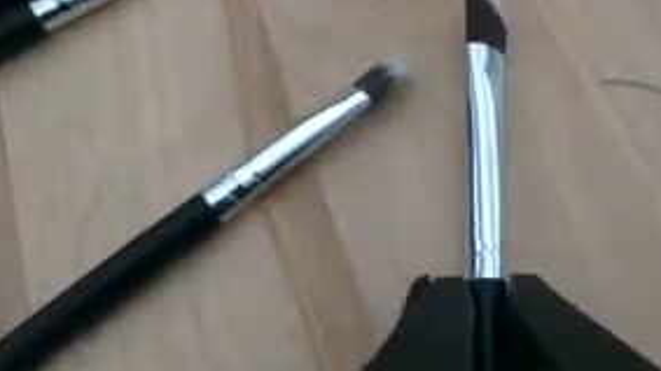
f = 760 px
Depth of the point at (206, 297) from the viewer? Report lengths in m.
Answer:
0.115
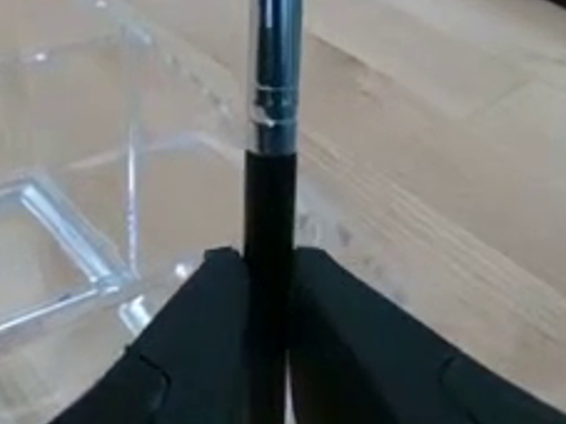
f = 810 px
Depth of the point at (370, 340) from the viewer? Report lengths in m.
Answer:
0.079
